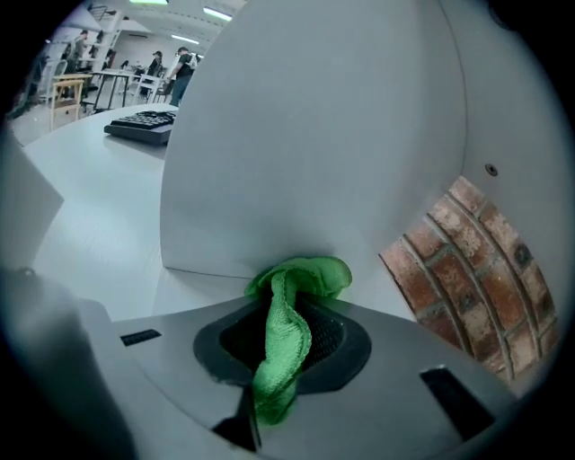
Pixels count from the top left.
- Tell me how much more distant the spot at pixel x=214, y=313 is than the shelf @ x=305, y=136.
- 20 millimeters
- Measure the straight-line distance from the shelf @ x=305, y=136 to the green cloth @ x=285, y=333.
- 116 millimeters
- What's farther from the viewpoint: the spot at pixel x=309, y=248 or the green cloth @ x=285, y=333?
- The spot at pixel x=309, y=248
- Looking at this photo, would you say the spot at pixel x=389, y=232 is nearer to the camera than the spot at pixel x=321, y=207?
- No
